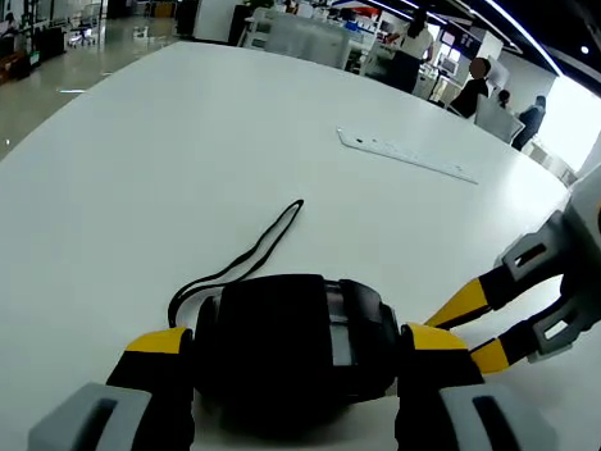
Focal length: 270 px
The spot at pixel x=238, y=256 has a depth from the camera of 0.191m.
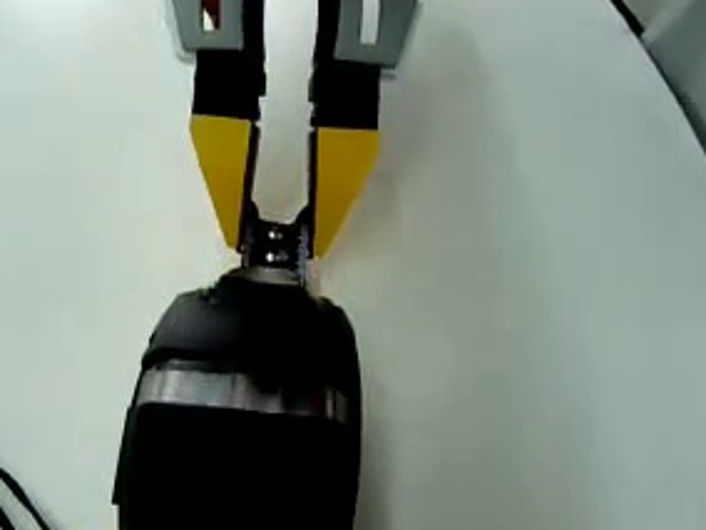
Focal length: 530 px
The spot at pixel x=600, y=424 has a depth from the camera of 0.181m.
